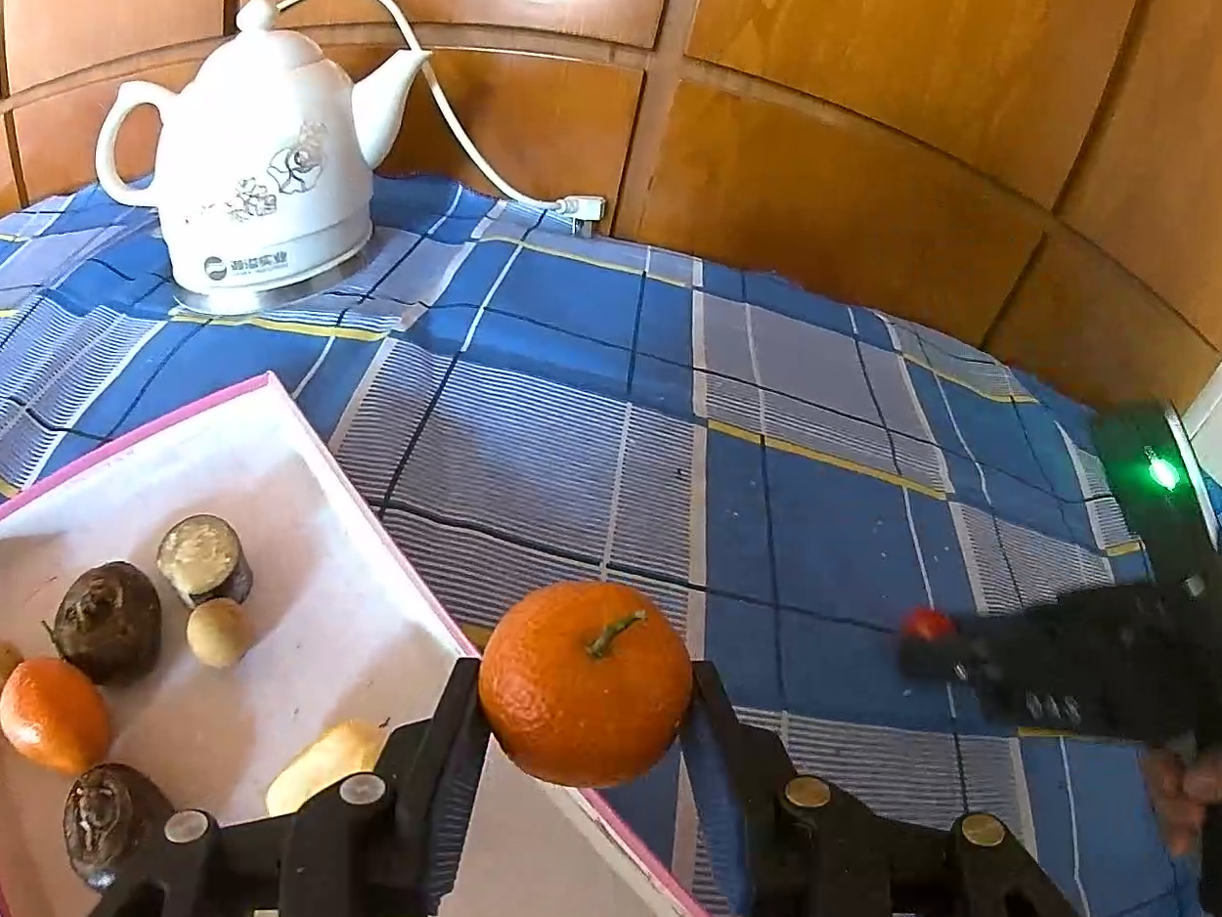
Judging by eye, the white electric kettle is 25.9 cm from the camera.
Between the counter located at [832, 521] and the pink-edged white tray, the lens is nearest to the pink-edged white tray.
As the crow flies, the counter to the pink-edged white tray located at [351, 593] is 23.4 cm.
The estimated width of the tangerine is 3.8 cm.
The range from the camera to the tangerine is 9.7 cm.
